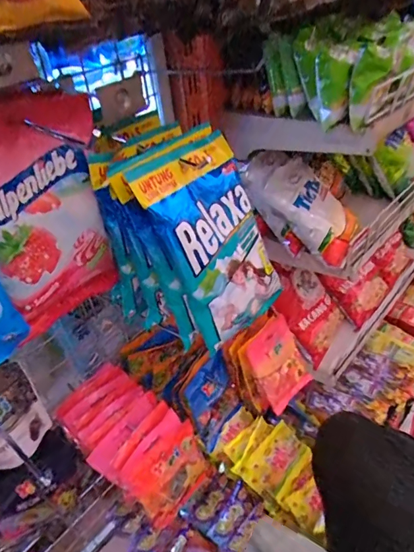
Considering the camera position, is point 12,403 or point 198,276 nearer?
point 198,276

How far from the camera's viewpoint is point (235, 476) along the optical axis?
80.2 centimetres

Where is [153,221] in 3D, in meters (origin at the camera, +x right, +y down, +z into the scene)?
(-0.047, -0.048, 0.351)

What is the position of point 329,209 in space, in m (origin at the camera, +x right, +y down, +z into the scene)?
(0.188, -0.102, 0.610)

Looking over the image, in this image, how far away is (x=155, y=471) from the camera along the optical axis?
0.52m

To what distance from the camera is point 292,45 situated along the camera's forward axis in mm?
481

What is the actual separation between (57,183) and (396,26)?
0.43 meters

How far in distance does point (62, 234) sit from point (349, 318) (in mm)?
628

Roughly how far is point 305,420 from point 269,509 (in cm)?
19.8

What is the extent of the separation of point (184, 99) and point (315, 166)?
29.6cm

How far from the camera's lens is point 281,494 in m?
0.74

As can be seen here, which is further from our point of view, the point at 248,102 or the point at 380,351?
the point at 380,351

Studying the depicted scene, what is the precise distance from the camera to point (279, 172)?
1.984ft

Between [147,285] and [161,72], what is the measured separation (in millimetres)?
291

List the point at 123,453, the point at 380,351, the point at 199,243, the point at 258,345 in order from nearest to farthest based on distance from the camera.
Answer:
the point at 199,243, the point at 123,453, the point at 258,345, the point at 380,351

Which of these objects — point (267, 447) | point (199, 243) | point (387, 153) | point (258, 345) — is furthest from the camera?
point (267, 447)

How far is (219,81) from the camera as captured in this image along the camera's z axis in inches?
20.96

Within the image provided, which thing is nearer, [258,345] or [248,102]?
[248,102]

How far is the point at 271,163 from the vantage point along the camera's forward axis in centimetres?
61.0

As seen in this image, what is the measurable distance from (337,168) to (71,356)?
0.55 meters

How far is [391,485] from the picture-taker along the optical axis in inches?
20.46

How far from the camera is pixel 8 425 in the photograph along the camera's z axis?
0.45m

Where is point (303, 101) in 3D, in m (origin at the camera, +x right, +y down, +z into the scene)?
(0.129, -0.234, 0.533)
